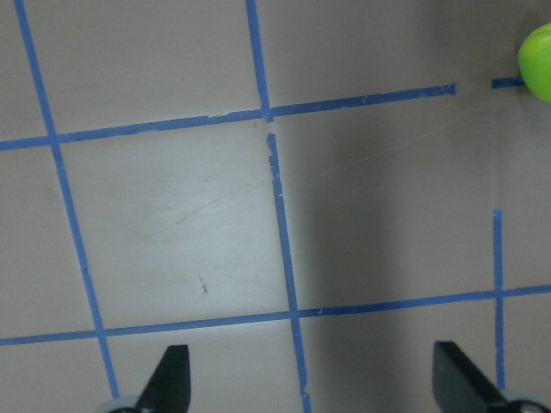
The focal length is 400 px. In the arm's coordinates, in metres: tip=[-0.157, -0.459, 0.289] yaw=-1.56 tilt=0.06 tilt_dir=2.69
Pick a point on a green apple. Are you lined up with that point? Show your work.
Green apple: at (535, 53)
Going straight down, the gripper lands at: (297, 214)
Error right in the picture: about 0.221 m
Error up in the picture: about 0.157 m
Picture right, in the arm's axes = (cos(yaw), sin(yaw)) = (cos(-1.56), sin(-1.56)) = (0.011, -1.000)
Picture up, in the arm's axes = (-sin(yaw), cos(yaw)) = (1.000, 0.011)
Move = error right * picture right + error up * picture up = 0.221 * (0.011, -1.000) + 0.157 * (1.000, 0.011) = (0.159, -0.219) m
Goal = tip + move = (-0.157, -0.459) + (0.159, -0.219) = (0.002, -0.678) m
Length of the move = sqrt(0.159^2 + (-0.219)^2) = 0.271 m
Lined up (within 0.02 m)? 0.271 >= 0.02, so no
